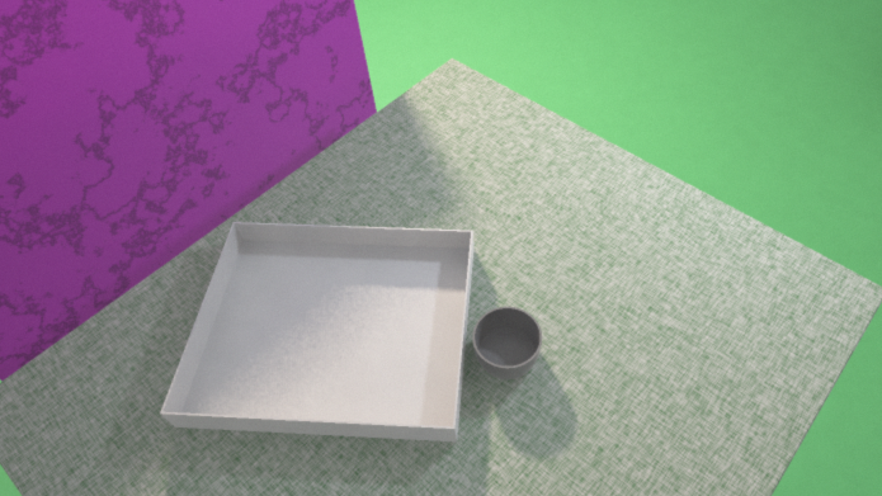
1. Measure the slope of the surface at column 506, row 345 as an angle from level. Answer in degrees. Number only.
0
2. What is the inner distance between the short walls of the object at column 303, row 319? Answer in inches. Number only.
12.2
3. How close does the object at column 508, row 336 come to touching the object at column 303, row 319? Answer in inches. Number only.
0.4
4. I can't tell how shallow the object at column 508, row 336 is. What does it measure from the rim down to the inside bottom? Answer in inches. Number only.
1.5
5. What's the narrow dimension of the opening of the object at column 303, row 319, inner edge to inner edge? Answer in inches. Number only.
10.1
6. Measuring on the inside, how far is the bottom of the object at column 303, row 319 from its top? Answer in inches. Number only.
1.4
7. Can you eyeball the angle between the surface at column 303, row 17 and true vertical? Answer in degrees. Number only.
0
